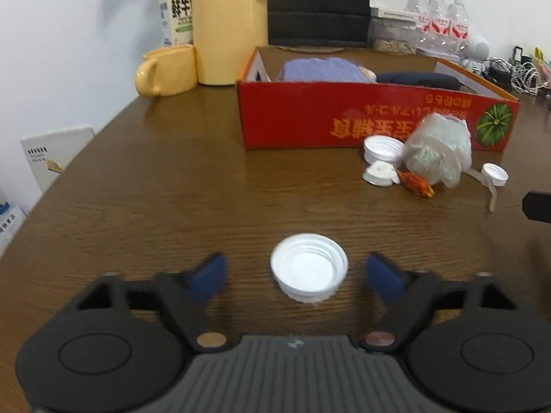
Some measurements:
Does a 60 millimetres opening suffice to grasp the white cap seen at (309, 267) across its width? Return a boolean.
true
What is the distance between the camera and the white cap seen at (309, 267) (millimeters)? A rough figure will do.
The camera is 155 millimetres from the white cap seen at (309, 267).
